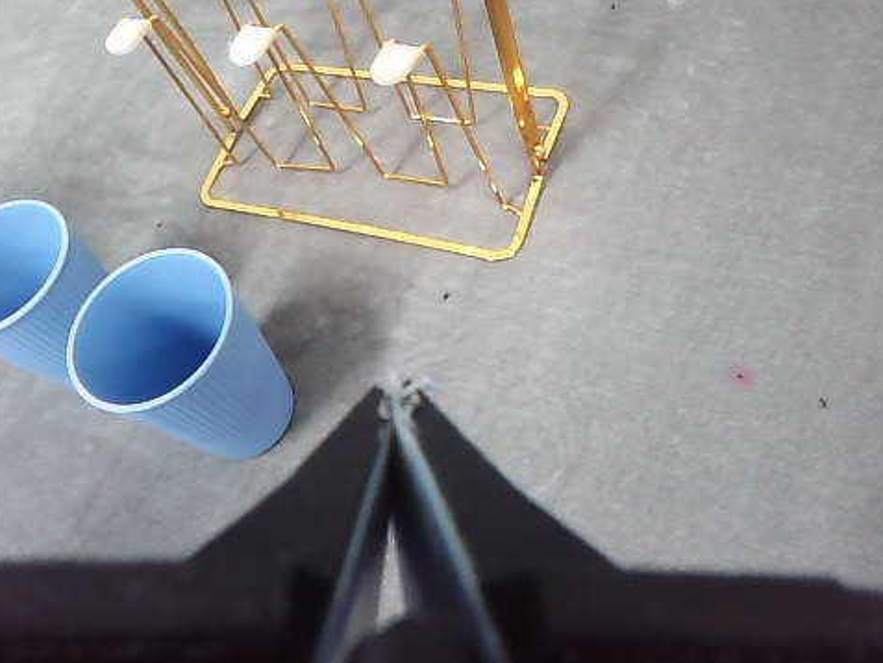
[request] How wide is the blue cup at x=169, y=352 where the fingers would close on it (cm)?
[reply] 7.7cm, roughly.
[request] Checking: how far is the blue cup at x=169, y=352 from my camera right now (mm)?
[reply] 450mm.
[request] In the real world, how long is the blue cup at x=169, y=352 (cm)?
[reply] 11.5cm, roughly.
